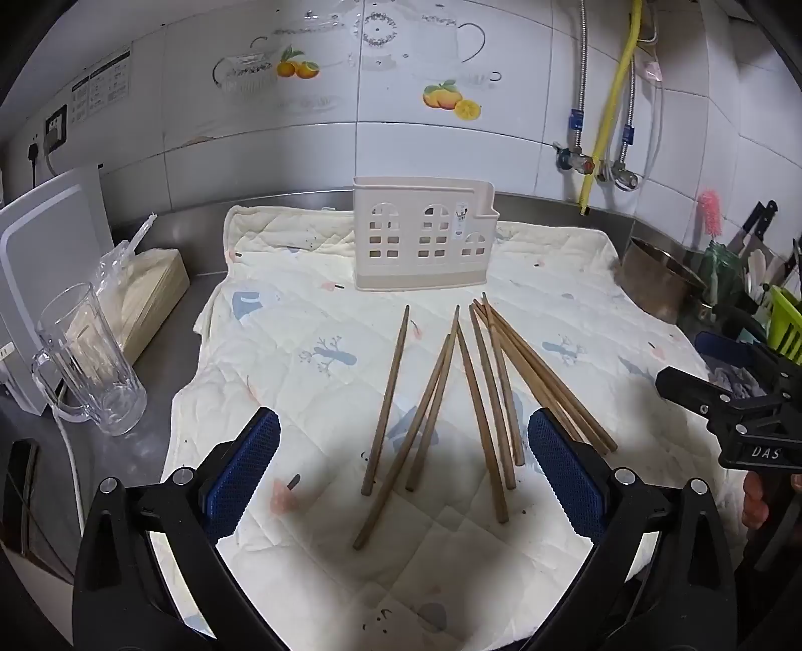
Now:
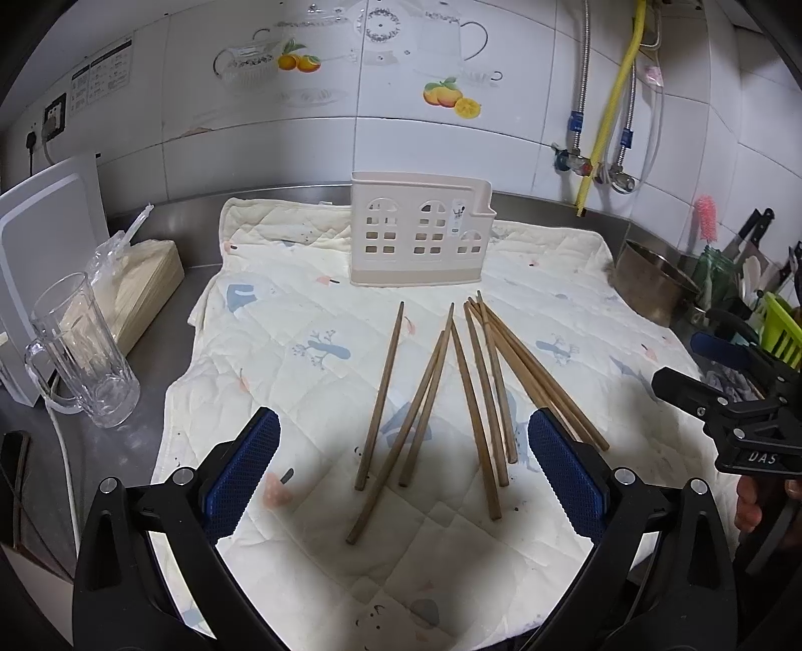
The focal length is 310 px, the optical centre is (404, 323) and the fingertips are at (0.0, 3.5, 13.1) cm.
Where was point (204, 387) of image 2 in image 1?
[211, 395]
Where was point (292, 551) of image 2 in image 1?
[299, 556]
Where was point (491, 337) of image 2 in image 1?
[497, 339]
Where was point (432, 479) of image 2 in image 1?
[439, 484]
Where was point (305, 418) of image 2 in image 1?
[312, 425]
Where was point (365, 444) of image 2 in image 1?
[371, 450]
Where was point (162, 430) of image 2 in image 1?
[169, 437]
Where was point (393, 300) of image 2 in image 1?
[398, 304]
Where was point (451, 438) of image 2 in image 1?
[458, 442]
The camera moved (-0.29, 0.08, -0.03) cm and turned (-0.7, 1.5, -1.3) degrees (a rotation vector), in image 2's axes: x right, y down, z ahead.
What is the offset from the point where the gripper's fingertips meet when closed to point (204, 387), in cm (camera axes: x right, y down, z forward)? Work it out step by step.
Match in image 1: (211, 395)
Lens distortion: too large to triangulate
Estimated depth ≈ 23.1 cm
Right of the camera ≈ -17.9 cm
Down from the camera ≈ 5.7 cm
Offset = (right, down, depth) − fingertips = (-17.9, 5.7, 23.1) − (0.0, 3.5, 13.1) = (-17.9, 2.2, 10.0) cm
Between the fingers? no
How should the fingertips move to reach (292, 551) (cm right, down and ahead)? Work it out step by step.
Match in image 1: (299, 556)
Lens distortion: too large to triangulate
Estimated depth ≈ 14.8 cm
Right of the camera ≈ -7.1 cm
Down from the camera ≈ 14.5 cm
Offset = (right, down, depth) − fingertips = (-7.1, 14.5, 14.8) − (0.0, 3.5, 13.1) = (-7.1, 11.0, 1.7) cm
Between the fingers? no
